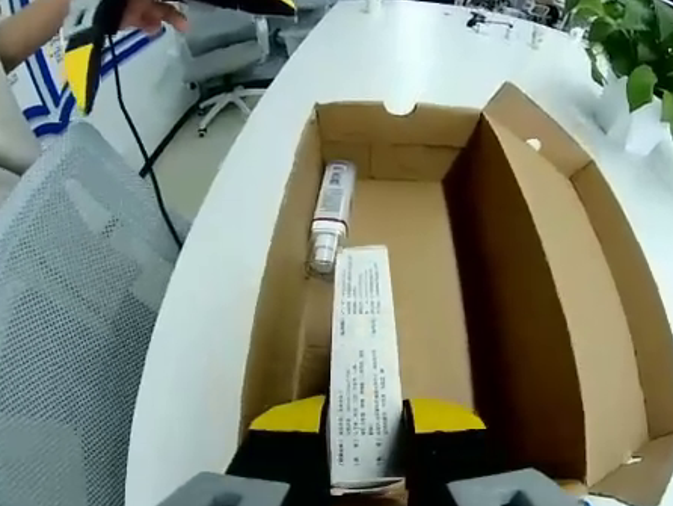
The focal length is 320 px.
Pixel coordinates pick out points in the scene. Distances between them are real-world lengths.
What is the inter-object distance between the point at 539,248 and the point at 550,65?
2.608 feet

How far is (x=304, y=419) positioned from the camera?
0.300ft

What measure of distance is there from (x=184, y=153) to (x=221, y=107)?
0.409m

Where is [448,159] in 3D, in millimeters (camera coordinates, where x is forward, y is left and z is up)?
(287, -108, 92)

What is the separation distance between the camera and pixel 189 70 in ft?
5.298

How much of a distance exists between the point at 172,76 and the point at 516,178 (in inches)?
87.09

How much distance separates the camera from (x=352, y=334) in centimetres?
13.7

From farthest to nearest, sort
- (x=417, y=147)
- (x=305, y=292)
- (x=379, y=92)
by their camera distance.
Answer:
(x=379, y=92) > (x=417, y=147) > (x=305, y=292)

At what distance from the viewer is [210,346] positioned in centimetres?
22.9

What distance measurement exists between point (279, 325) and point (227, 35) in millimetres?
2123

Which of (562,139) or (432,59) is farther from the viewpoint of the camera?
(432,59)

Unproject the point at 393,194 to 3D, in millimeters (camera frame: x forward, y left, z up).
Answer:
(306, -55, 58)

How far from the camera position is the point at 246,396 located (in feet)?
0.410

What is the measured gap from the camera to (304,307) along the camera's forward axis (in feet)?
0.777

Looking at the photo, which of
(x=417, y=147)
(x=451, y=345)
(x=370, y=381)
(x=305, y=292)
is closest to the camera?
(x=370, y=381)

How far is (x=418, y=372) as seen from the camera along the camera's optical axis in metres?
0.203

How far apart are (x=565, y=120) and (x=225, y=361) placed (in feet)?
1.957

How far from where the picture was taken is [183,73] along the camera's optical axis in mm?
1615

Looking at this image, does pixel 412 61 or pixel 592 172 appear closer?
pixel 592 172

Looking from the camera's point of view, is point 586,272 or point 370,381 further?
point 586,272

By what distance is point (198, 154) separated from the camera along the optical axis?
174.9cm

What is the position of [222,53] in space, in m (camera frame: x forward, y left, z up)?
(1.630, 0.747, 1.248)

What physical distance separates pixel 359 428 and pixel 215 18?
2206 millimetres
